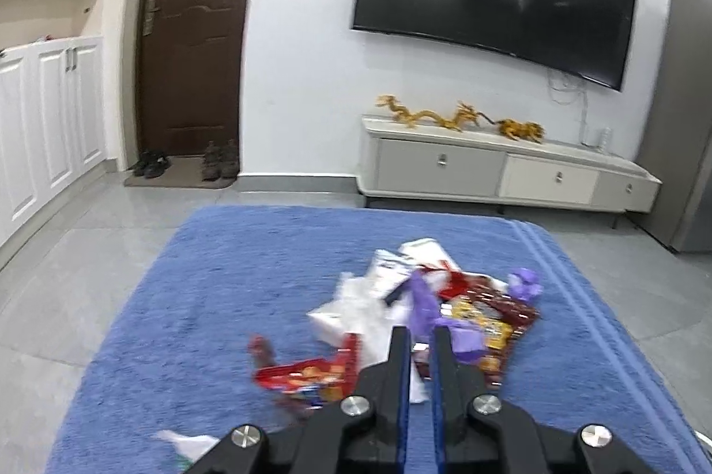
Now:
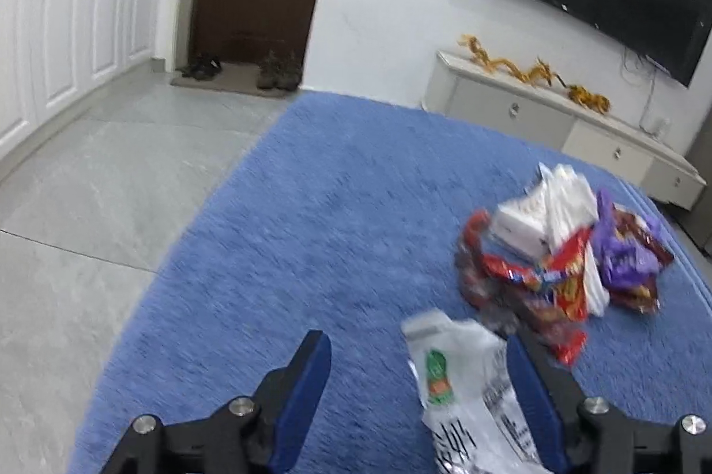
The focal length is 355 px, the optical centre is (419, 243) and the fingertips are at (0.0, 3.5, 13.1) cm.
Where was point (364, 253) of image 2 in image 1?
[203, 368]
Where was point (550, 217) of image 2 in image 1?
[341, 319]
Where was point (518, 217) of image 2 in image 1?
[327, 320]
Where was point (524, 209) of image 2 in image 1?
[333, 311]
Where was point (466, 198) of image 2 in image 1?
[307, 299]
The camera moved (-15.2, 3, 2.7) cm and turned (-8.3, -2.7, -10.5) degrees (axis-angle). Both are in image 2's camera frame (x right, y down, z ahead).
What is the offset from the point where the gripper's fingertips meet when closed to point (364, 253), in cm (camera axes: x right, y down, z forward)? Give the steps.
In image 1: (203, 368)
Lens distortion: too large to triangulate
Depth: about 24.5 cm
Right of the camera = (x - centre x) * depth / focal length = (364 - 419) * 24.5 / 355 = -3.8 cm
Down from the camera = (y - centre y) * depth / focal length = (253 - 243) * 24.5 / 355 = 0.7 cm
From the fingertips = (right, down, depth) - fingertips = (-3.8, 0.7, 24.5) - (0.0, 3.5, 13.1) = (-3.8, -2.8, 11.4) cm
Between the fingers? no
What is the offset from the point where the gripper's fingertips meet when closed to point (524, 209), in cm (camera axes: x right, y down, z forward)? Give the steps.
In image 1: (333, 311)
Lens distortion: small
Without the rotation = (333, 311) rotated by (8.3, 2.7, 10.5) degrees = (346, 244)
Parallax in x = 346 - 524 = -178 px
Pixels from centre = 346 - 419 = -73 px
Depth = (focal length * move right - pixels from centre * move ahead) / parallax = (355 * (-15.2) - (-73) * 2.7) / (-178) = (-5396 - (-197.1)) / (-178) = -5198.9 / (-178) = 29.2 cm
Right of the camera: about 9.0 cm
Down from the camera: about -2.9 cm
From the fingertips = (right, down, depth) - fingertips = (9.0, -2.9, 29.2) - (0.0, 3.5, 13.1) = (9.0, -6.4, 16.1) cm
Between the fingers? no
